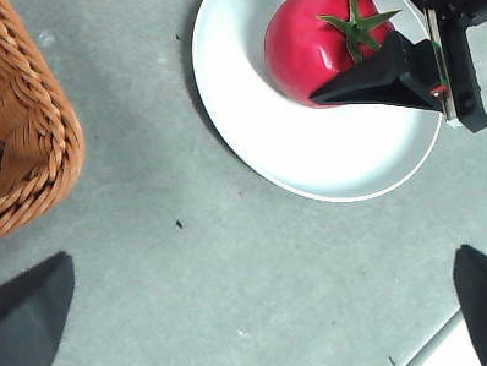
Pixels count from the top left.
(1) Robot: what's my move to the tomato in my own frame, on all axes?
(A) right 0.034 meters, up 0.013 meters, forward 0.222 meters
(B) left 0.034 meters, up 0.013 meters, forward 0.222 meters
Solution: (A) right 0.034 meters, up 0.013 meters, forward 0.222 meters
